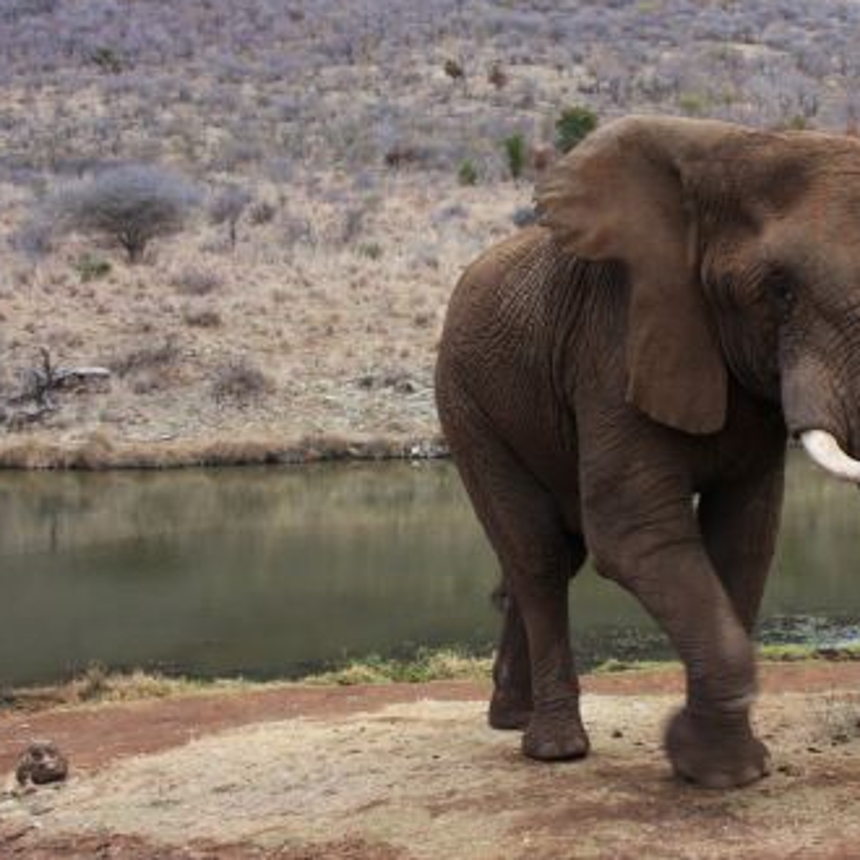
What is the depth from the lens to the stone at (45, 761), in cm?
913.3
